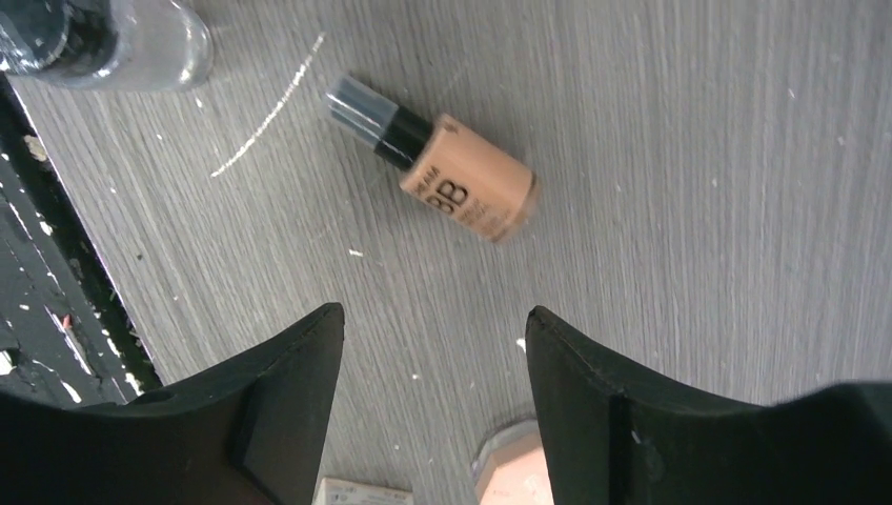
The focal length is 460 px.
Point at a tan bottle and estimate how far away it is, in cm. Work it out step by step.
Position in the image: (463, 178)
Edges: (332, 89), (526, 219)
Span in pixels = sqrt((526 - 332)**2 + (219 - 89)**2) = 234 px
True span ~ 9.5 cm
Distance = focal length * true span / span in pixels = 460 * 9.5 / 234 = 18.7 cm
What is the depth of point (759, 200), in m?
0.242
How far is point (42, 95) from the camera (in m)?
0.184
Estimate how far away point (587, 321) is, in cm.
25.4
